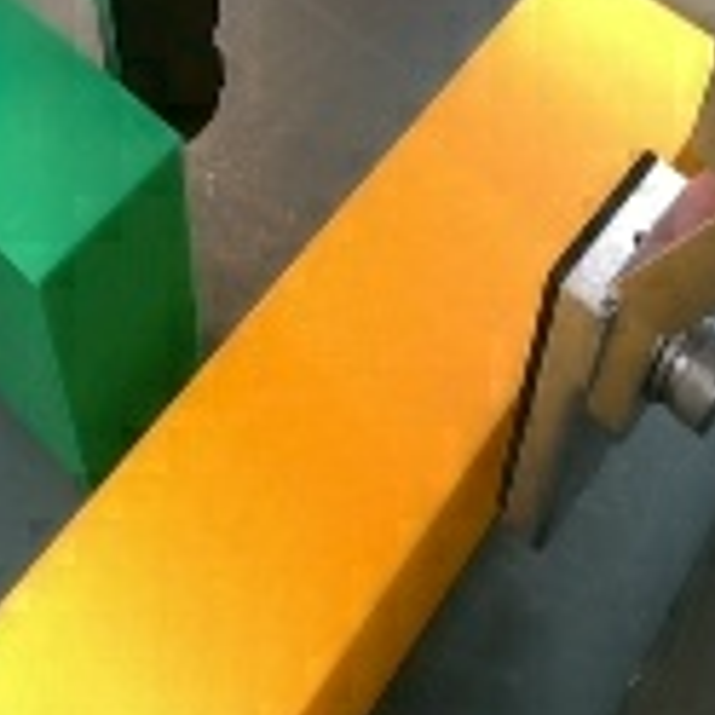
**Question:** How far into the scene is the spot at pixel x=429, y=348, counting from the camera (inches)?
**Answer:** About 5.4 in.

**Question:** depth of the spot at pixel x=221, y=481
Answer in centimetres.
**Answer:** About 12.3 cm.

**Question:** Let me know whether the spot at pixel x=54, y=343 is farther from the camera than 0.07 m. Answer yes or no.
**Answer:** Yes.

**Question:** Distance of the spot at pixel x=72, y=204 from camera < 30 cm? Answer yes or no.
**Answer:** Yes.

